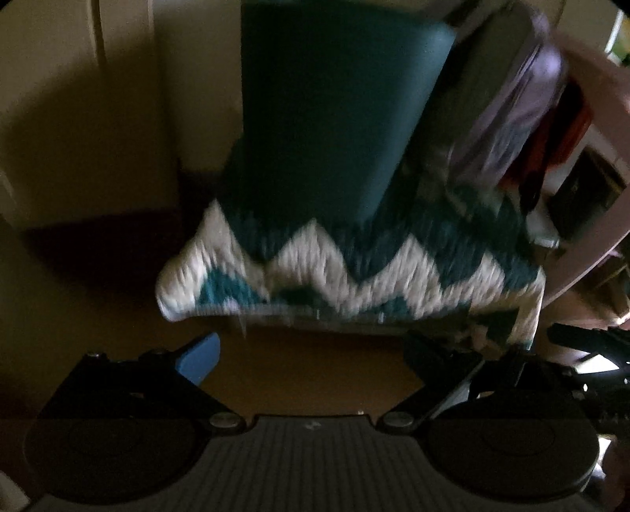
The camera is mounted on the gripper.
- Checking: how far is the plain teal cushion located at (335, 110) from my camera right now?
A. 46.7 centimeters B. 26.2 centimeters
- B
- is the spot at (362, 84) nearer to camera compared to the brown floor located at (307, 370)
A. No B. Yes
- B
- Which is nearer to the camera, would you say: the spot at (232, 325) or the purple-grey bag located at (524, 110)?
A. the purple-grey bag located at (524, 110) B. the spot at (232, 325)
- A
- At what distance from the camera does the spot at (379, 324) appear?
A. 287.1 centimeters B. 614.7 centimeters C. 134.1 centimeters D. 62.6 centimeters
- D
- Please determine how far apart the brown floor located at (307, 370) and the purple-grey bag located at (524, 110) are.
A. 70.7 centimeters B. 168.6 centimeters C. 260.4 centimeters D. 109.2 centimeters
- A
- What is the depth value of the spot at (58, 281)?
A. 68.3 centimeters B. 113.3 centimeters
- A
